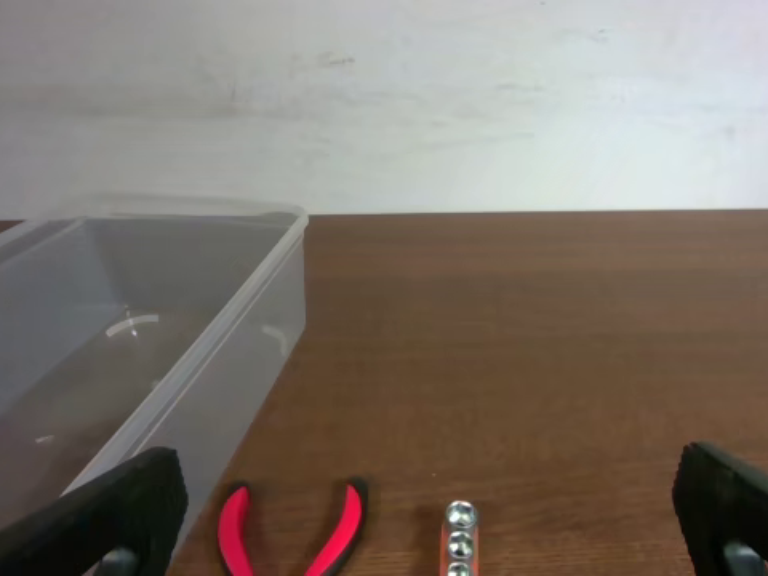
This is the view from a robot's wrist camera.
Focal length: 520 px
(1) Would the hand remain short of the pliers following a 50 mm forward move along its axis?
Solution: yes
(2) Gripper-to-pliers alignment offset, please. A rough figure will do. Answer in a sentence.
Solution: Move 44 mm to the left and 148 mm down.
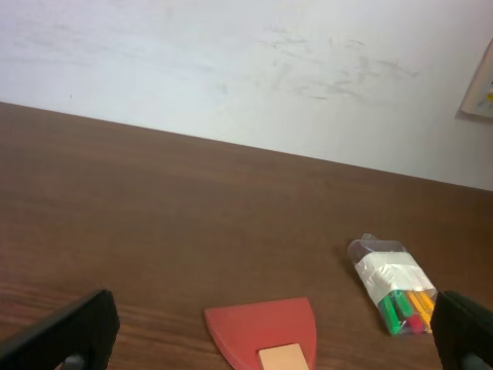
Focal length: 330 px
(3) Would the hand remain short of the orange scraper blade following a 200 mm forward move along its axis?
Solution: no
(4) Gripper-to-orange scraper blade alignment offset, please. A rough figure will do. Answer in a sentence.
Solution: Move 20 mm to the left and 154 mm down.
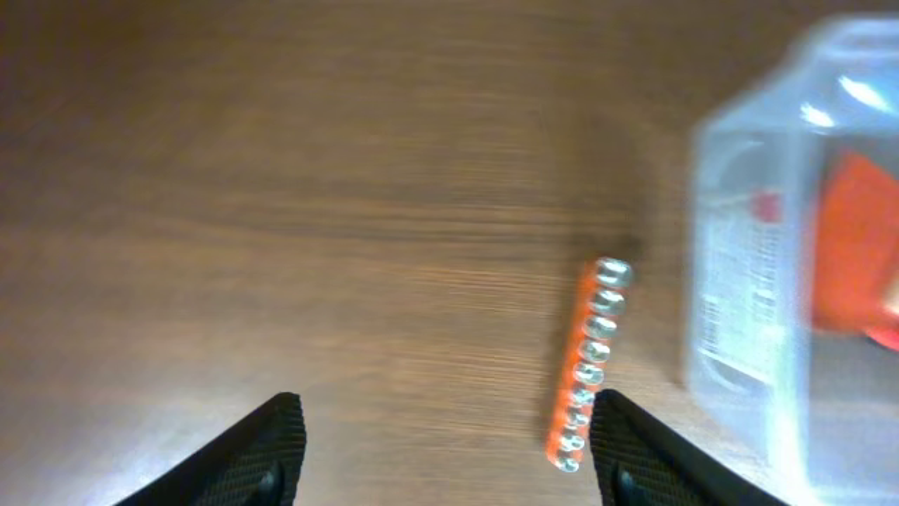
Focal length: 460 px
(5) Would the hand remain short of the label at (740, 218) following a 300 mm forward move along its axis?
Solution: no
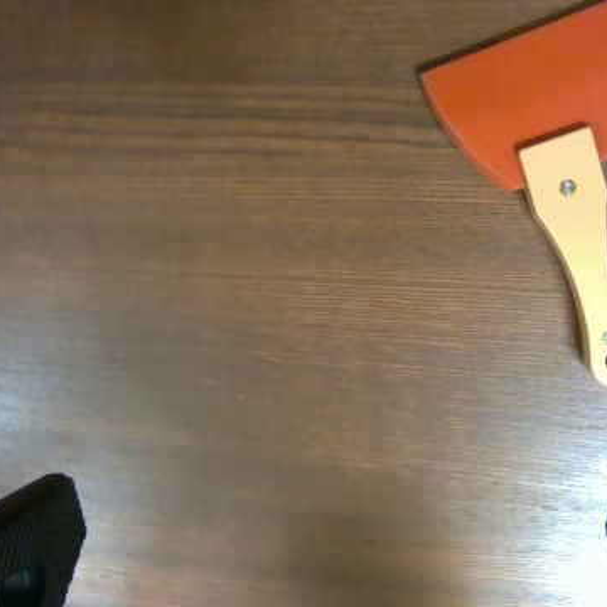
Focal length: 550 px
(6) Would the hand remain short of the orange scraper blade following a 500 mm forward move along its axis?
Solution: no
